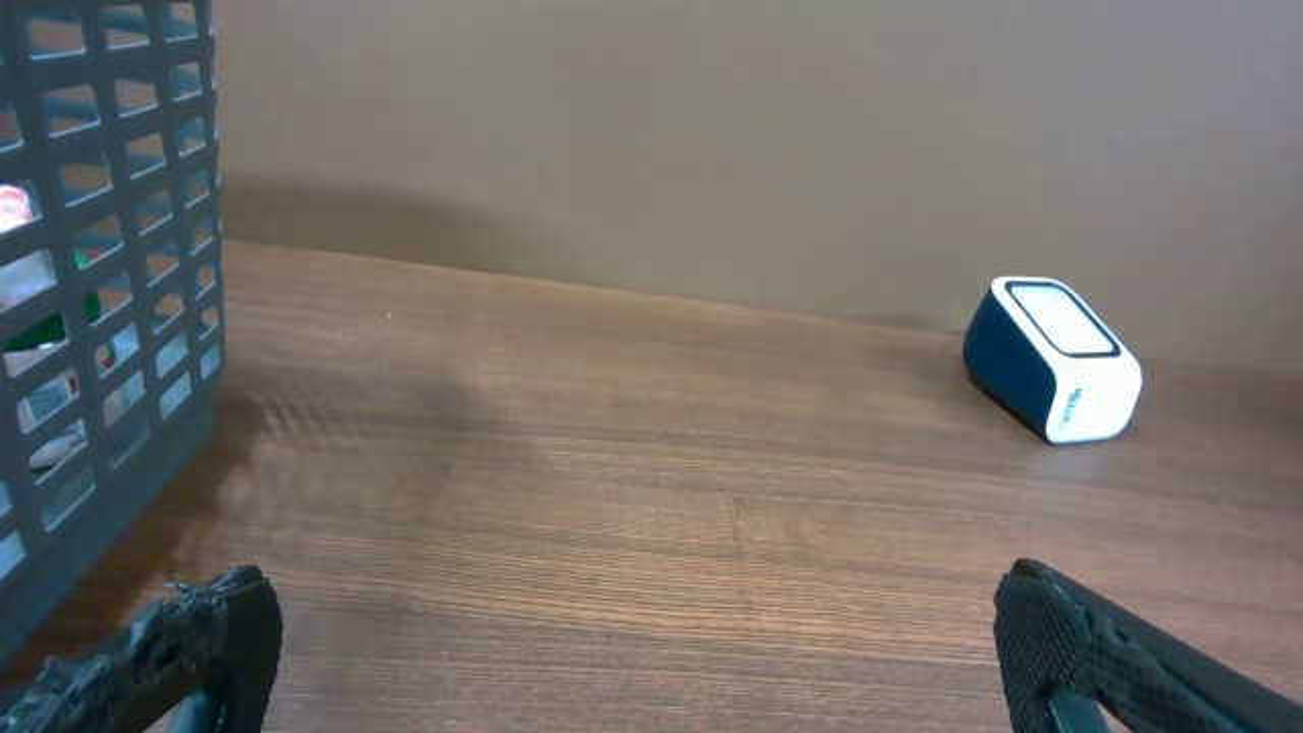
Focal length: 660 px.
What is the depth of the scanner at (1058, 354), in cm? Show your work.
True size ≈ 9.8 cm
Endpoints: (1011, 414), (1092, 312)
Size in the image = √((1092 - 1011)² + (414 - 312)²) = 130 px
Distance from the camera = focal length × true size / size in the image = 660 × 9.8 / 130 = 49.8 cm
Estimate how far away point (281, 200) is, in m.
0.59
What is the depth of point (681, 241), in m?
0.61
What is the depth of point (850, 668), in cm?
29.0
